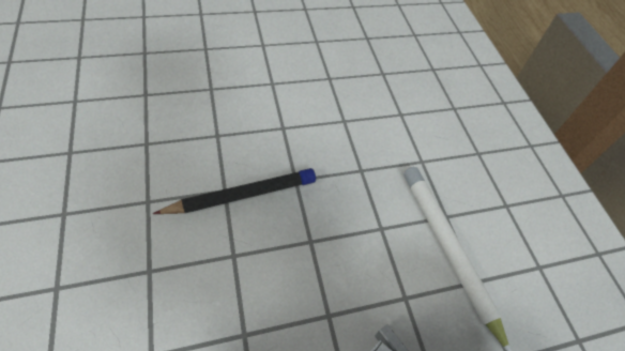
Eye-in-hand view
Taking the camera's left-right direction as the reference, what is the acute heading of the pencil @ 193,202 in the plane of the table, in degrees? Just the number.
19
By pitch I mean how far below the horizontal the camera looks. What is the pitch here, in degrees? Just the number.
55
